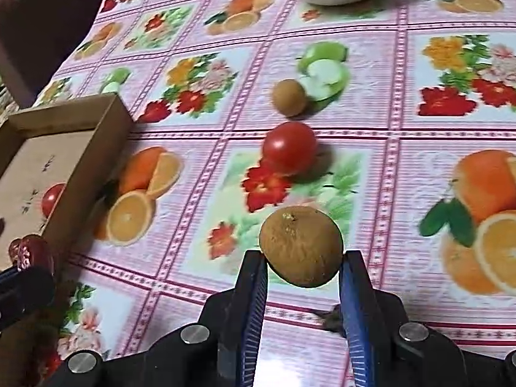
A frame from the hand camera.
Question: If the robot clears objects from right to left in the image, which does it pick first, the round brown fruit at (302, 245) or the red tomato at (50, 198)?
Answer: the round brown fruit

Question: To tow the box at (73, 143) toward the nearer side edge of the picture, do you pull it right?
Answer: no

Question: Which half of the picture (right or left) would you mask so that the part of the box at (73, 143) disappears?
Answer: left

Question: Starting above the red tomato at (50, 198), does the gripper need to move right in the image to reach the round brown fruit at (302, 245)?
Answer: yes

